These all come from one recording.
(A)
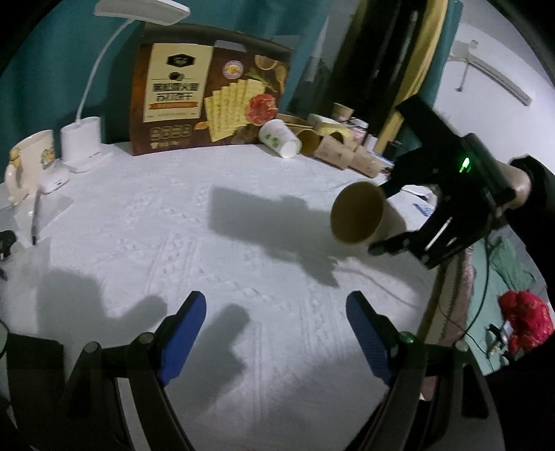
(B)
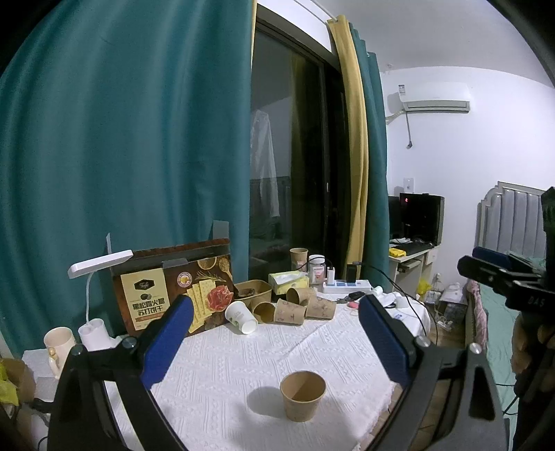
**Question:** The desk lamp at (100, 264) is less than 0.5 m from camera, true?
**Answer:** yes

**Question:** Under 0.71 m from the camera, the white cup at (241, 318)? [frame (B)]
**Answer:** yes

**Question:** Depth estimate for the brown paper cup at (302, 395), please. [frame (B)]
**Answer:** Maybe 0.316 m.

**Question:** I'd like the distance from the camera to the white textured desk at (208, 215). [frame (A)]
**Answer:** It's roughly 0.258 m from the lens.

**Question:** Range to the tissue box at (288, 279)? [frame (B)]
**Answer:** It's 0.732 m away.

